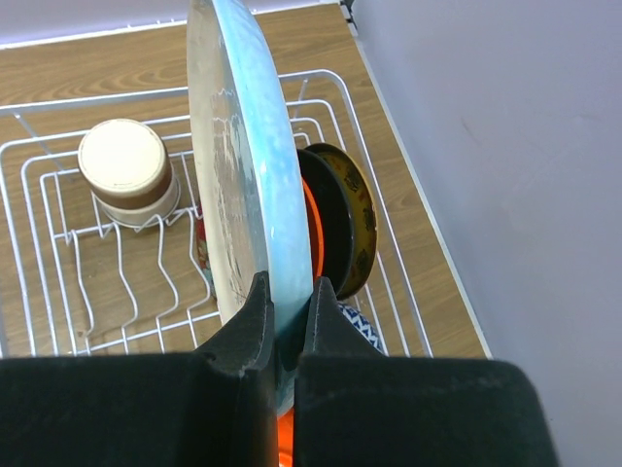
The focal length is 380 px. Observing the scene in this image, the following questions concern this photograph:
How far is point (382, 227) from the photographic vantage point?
471mm

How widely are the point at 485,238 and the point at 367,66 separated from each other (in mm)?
278

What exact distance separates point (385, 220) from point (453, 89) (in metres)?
0.17

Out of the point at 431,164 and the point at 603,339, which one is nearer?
the point at 603,339

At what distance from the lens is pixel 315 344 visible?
82 mm

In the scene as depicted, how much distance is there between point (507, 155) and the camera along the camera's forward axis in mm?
400

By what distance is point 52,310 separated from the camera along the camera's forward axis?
0.36 m

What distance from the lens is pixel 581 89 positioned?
0.32 meters

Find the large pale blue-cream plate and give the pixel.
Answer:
[244, 175]

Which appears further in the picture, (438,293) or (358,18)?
(358,18)

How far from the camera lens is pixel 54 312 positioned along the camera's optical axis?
14.26 inches

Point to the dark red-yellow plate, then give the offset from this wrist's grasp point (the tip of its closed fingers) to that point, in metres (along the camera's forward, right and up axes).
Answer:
(355, 219), offset (0.166, 0.040, 0.033)

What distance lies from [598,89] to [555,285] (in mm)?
195

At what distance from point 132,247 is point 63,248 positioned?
6.4 centimetres

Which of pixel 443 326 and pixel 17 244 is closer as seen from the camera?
pixel 17 244

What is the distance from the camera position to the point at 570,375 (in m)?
0.41

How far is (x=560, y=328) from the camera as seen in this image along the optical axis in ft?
1.33

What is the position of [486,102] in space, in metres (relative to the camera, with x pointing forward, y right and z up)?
(0.404, 0.184, 0.142)

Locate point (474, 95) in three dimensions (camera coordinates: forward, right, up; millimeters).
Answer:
(415, 176, 153)
